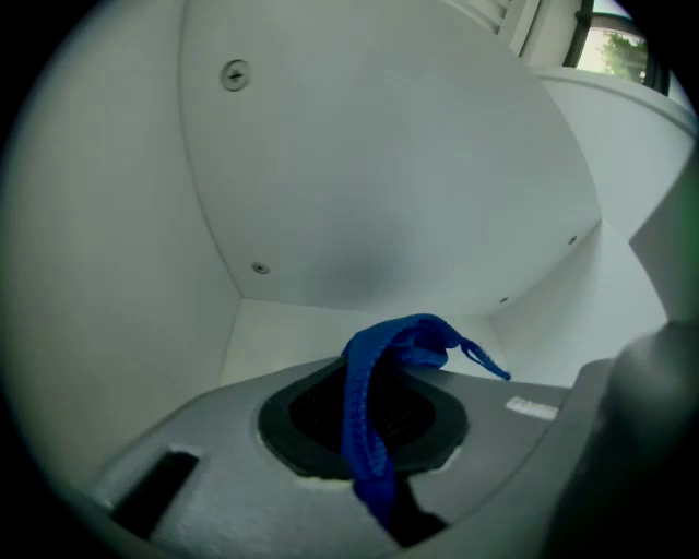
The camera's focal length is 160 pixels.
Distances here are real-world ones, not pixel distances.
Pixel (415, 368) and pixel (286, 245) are 0.111 m apart.
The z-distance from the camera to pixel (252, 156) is 0.062 m.
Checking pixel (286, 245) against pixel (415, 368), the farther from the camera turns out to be pixel (286, 245).
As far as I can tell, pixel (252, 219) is 0.090 m from the camera.
